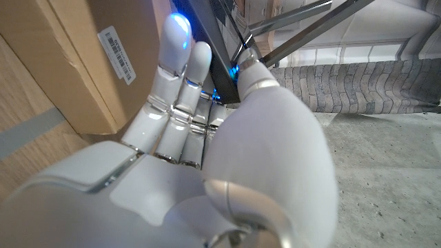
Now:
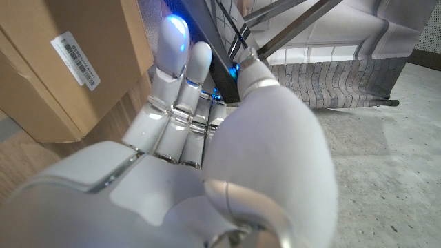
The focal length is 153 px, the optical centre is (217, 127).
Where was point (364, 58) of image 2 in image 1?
[408, 58]
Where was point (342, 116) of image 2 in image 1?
[378, 123]
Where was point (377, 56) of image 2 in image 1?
[426, 55]
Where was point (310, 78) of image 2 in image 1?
[342, 81]
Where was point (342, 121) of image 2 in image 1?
[379, 128]
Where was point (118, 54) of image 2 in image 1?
[152, 52]
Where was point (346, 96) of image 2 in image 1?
[385, 101]
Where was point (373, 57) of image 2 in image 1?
[421, 57]
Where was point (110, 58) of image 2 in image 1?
[145, 55]
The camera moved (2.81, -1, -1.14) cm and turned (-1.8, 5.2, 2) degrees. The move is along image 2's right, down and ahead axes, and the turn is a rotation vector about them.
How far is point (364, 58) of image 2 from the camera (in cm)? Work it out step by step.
Match in image 1: (408, 58)
Lens distortion: small, but non-square pixels can throw off triangulation
Depth ≈ 48.5 cm
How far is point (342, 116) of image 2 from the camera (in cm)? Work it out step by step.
Match in image 1: (378, 123)
Lens distortion: small
Without the rotation = (378, 123) rotated by (1.8, -5.2, -2) degrees = (351, 114)
Disparity in x = 351 - 342 = 9 px, too small to triangulate
Depth ≈ 58.4 cm
